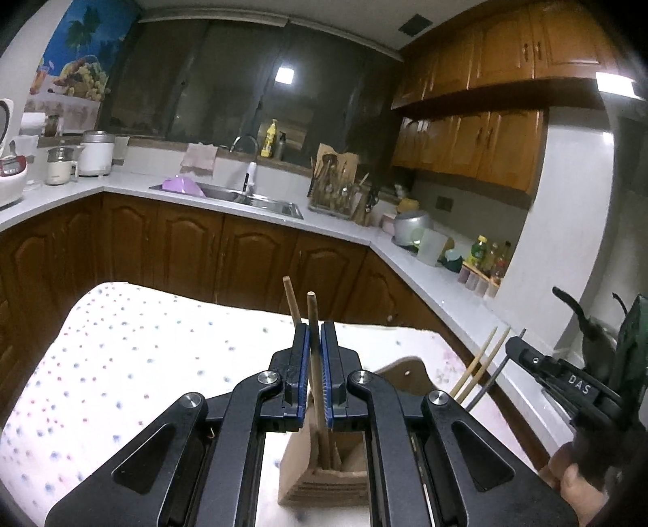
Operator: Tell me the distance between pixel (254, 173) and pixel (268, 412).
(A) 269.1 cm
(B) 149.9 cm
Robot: (B) 149.9 cm
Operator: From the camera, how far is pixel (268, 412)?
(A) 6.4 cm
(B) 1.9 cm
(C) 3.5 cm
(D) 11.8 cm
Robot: (A) 6.4 cm
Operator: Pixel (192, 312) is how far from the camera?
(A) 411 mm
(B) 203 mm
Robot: (A) 411 mm
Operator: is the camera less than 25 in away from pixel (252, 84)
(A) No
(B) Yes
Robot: (A) No
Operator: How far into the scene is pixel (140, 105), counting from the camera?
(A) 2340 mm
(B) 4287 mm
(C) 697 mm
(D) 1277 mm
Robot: (D) 1277 mm
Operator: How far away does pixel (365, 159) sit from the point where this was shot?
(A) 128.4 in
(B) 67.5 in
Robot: (B) 67.5 in
